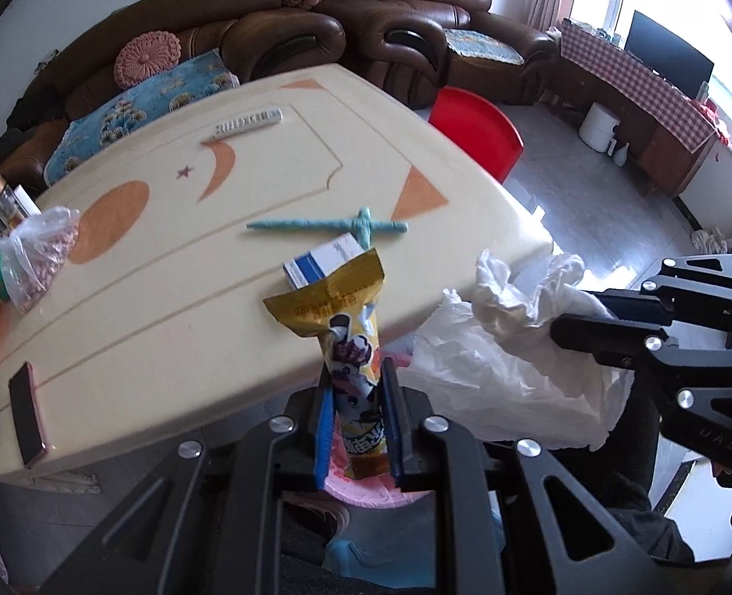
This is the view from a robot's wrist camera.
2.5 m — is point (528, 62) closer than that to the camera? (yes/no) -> Yes.
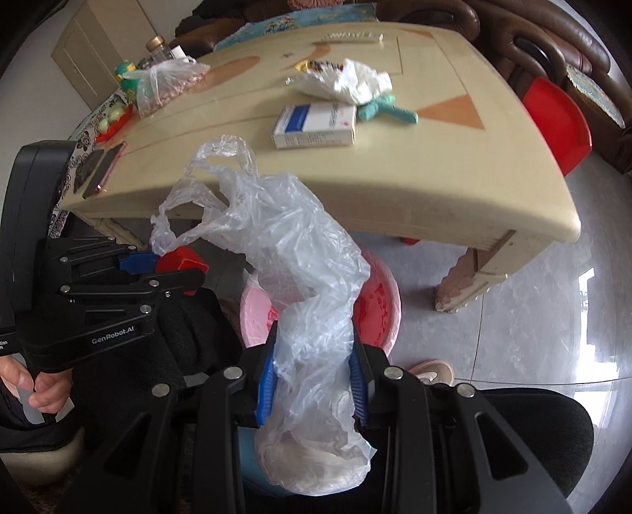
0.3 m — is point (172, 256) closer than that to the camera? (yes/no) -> Yes.
